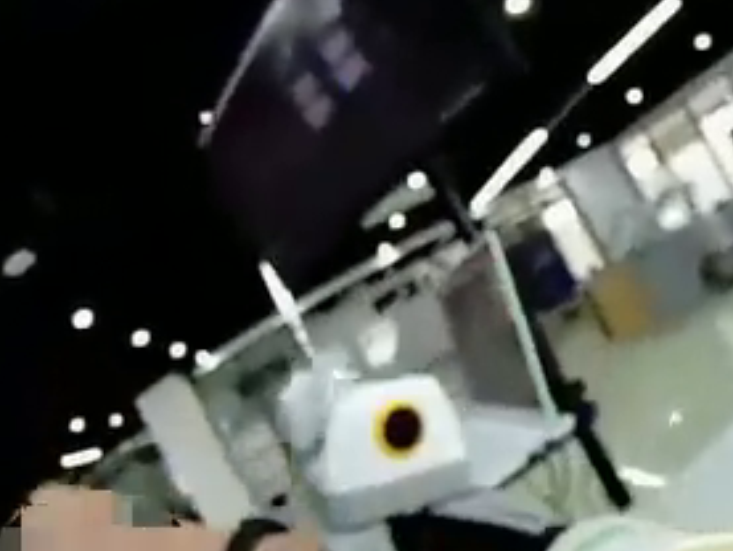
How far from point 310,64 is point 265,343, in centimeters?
Approximately 531.8 cm.
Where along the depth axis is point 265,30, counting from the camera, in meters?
The camera is 0.810 m from point 265,30.
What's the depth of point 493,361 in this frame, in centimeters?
Around 75.6 cm.
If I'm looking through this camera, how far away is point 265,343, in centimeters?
I'd say 590.2 cm.
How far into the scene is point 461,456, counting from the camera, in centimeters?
Point 461,456 sits about 25.9 cm away.
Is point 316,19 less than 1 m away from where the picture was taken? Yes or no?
Yes
